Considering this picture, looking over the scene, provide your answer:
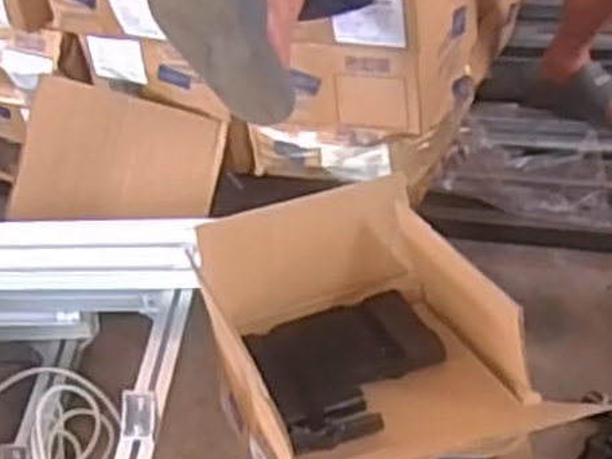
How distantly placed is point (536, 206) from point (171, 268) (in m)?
0.66

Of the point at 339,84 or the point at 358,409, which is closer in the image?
the point at 358,409

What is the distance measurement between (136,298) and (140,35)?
0.43m

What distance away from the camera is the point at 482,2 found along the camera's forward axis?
1703 mm

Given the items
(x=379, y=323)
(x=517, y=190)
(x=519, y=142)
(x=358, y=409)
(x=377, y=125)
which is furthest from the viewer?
(x=519, y=142)

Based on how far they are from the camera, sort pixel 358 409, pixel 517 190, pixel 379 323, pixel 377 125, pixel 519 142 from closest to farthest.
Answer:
pixel 358 409
pixel 379 323
pixel 377 125
pixel 517 190
pixel 519 142

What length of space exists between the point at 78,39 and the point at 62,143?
0.616ft

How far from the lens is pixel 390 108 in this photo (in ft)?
4.58

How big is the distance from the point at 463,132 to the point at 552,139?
21.1cm

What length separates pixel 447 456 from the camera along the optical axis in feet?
3.52

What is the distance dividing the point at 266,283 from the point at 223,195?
1.638ft

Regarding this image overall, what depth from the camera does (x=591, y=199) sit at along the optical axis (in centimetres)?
160.2

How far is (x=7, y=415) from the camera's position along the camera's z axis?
1.30 meters

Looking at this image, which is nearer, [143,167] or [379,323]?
[379,323]

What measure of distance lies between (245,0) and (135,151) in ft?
1.66

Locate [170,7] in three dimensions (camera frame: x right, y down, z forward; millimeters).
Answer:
(-150, -245, 1085)

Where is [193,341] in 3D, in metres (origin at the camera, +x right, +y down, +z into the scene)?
(-0.152, 0.150, 1.307)

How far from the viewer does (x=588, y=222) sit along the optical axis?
1.60 meters

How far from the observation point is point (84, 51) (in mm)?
1591

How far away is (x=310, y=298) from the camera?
1301 mm

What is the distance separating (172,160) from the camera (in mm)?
1549

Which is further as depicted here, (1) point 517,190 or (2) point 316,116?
(1) point 517,190

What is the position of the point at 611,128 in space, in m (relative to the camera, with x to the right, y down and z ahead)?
(0.550, -0.181, 1.808)
